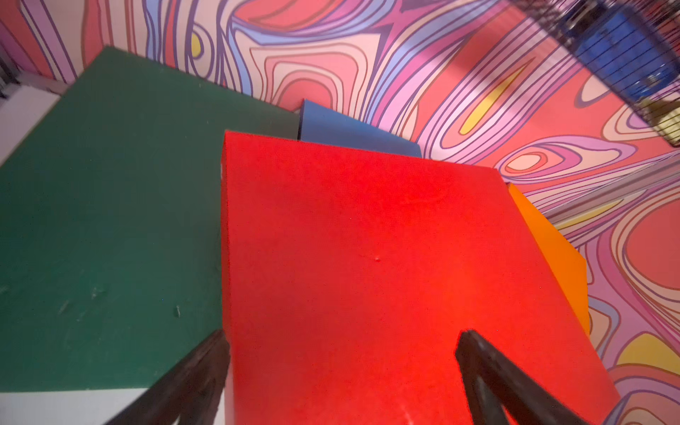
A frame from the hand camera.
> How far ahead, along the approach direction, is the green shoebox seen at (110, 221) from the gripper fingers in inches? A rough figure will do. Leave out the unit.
5
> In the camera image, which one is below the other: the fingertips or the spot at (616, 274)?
the fingertips
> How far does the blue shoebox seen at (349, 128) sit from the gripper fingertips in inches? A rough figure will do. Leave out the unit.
15
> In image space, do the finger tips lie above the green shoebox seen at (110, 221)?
no
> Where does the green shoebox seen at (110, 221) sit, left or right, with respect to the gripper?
left
